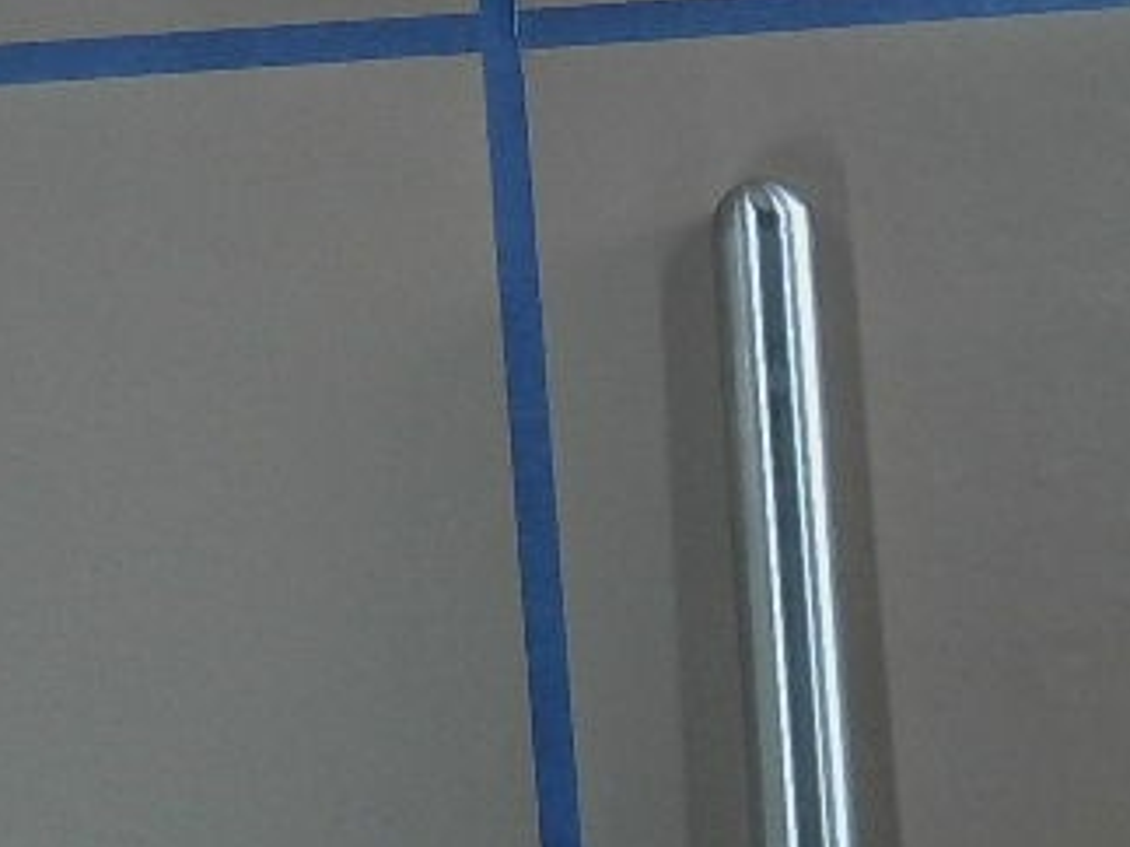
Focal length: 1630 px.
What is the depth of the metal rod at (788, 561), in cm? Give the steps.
Real span ≈ 2.1 cm
Opposite edges: (740, 565), (831, 558)
Apparent span = √((831 − 740)² + (565 − 558)²) = 91 px
Distance from the camera = focal length × real span / apparent span = 1630 × 2.1 / 91 = 37.6 cm
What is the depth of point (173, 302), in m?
0.387
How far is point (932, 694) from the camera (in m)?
0.394
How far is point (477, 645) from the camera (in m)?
0.388
